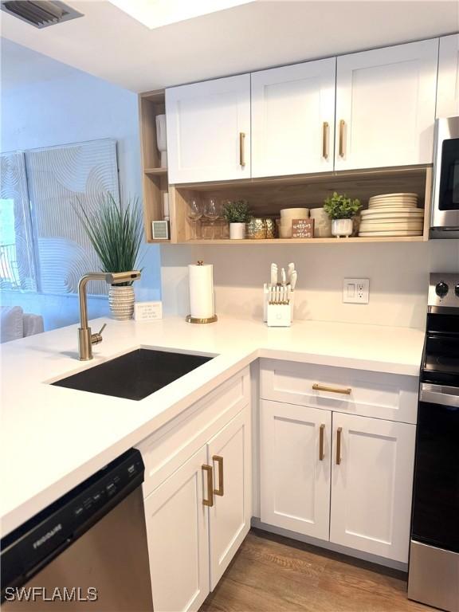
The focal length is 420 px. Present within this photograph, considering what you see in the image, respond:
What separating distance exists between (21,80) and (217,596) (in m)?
3.54

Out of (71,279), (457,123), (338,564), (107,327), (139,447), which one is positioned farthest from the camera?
(71,279)

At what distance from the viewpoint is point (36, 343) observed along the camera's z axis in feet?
5.90

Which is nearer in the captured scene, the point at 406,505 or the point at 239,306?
the point at 406,505

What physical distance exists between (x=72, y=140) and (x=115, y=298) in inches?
66.0

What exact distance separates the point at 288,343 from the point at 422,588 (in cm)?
101

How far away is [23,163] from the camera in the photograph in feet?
11.4

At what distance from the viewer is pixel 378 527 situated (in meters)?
1.64

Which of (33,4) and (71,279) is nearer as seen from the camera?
(33,4)

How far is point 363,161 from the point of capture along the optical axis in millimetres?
1694

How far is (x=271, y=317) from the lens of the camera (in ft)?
6.57

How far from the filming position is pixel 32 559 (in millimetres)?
762

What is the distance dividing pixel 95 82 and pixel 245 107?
5.58 ft

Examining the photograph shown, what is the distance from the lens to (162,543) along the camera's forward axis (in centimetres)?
119

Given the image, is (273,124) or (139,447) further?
(273,124)

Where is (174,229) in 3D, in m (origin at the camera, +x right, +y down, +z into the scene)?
(-0.27, -0.38, 2.12)

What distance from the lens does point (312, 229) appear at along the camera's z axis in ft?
6.20

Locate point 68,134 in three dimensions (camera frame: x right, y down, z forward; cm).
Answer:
(-123, -131, 324)

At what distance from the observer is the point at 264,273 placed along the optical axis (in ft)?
7.44

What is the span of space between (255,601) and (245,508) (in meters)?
0.32

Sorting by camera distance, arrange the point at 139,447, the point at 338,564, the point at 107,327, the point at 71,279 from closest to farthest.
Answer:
the point at 139,447
the point at 338,564
the point at 107,327
the point at 71,279

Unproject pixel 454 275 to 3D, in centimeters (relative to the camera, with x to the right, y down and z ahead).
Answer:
(96, -13, 180)

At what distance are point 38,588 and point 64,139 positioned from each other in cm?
318
